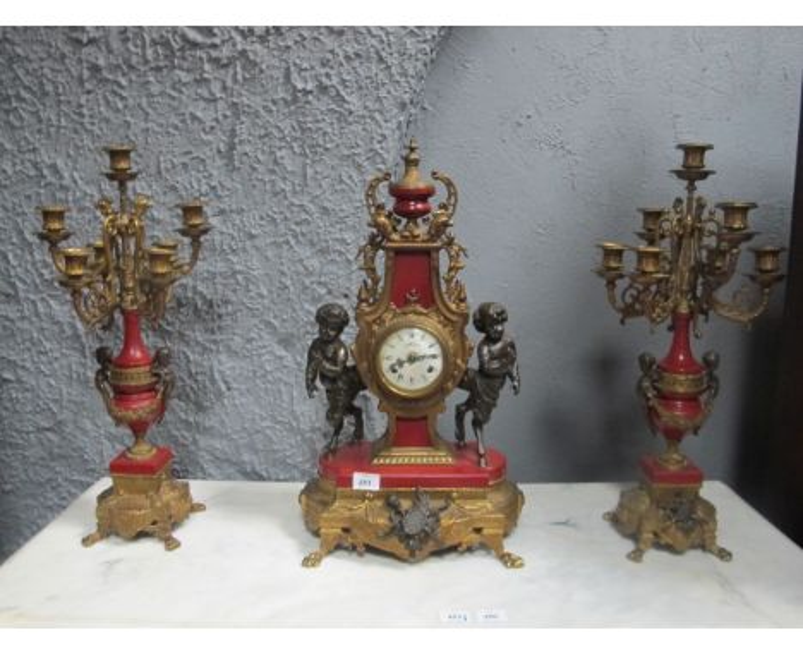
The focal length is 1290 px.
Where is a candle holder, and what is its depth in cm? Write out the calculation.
Location: (678, 378)
Edges: (664, 543), (702, 145)
Apparent size = sqrt((702 - 664)**2 + (543 - 145)**2) = 400 px
Physical size ~ 57.1 cm
Distance from the camera = focal length * physical size / apparent size = 1290 * 57.1 / 400 = 184.1 cm
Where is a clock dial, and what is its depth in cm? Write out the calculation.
Location: (410, 359)
Edges: (400, 390), (422, 328)
Apparent size = sqrt((422 - 400)**2 + (390 - 328)**2) = 66 px
Physical size ~ 9.2 cm
Distance from the camera = focal length * physical size / apparent size = 1290 * 9.2 / 66 = 179.8 cm
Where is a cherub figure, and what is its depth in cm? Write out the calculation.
Location: (488, 373)
Edges: (479, 464), (500, 304)
Apparent size = sqrt((500 - 479)**2 + (464 - 304)**2) = 161 px
Physical size ~ 22.7 cm
Distance from the camera = focal length * physical size / apparent size = 1290 * 22.7 / 161 = 181.9 cm
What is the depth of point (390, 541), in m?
1.794
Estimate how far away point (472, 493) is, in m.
1.816
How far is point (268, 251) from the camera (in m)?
2.095
